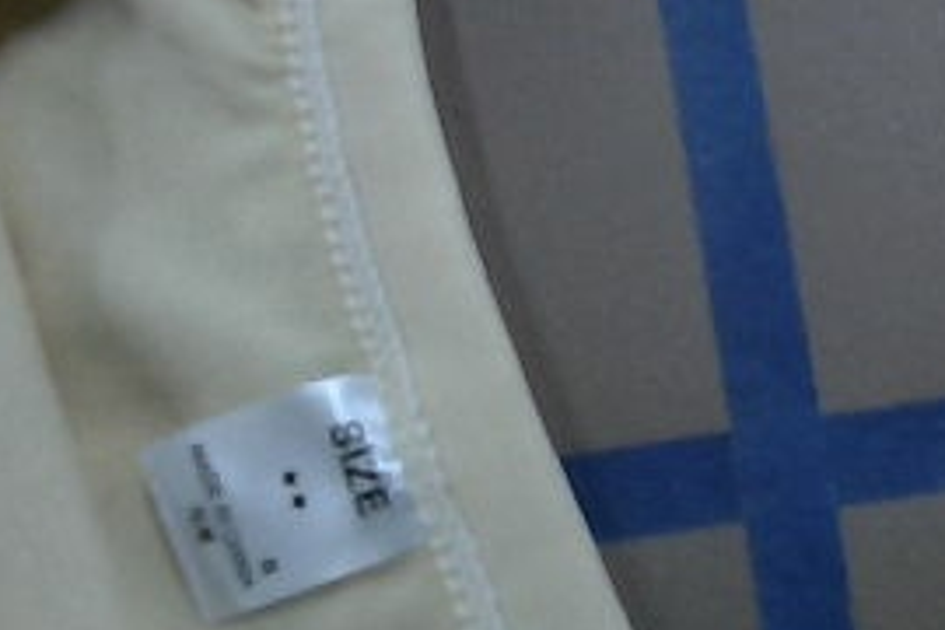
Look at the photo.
Checking: how far is the fabric from my camera right now? Answer in inches. Digits only.
7.2

Hey, how wide's the small white label? Answer in inches. Digits only.
1.0

What's the depth to the small white label? Answer in inches. Digits only.
6.7

